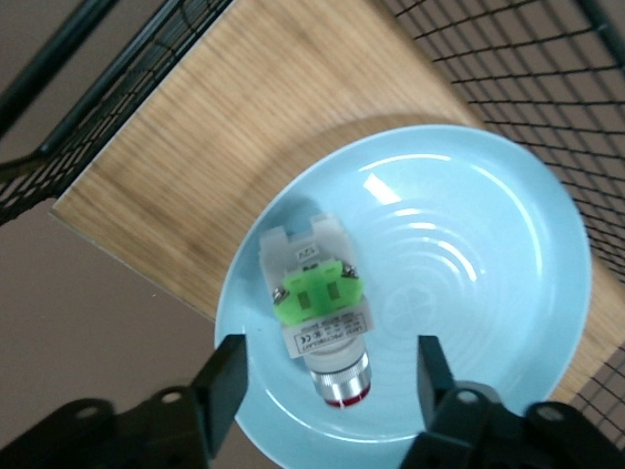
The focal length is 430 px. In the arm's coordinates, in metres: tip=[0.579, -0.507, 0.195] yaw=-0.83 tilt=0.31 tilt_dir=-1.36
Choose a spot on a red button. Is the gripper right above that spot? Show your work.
Red button: at (316, 307)
Where the gripper would land: (328, 361)
Offset right in the picture ≈ -0.004 m
Offset up in the picture ≈ 0.022 m
Picture right, in the arm's axes = (cos(yaw), sin(yaw)) = (cos(-0.83), sin(-0.83)) = (0.675, -0.738)
Picture up, in the arm's axes = (-sin(yaw), cos(yaw)) = (0.738, 0.675)
Move = offset right · picture right + offset up · picture up = -0.004 · (0.675, -0.738) + 0.022 · (0.738, 0.675) = (0.014, 0.018) m
New position = tip + move = (0.579, -0.507) + (0.014, 0.018) = (0.593, -0.489) m
Distance to move = √(0.014² + 0.018²) = 0.023 m
Lined up (within 0.02 m)? 0.023 ≥ 0.02, so no
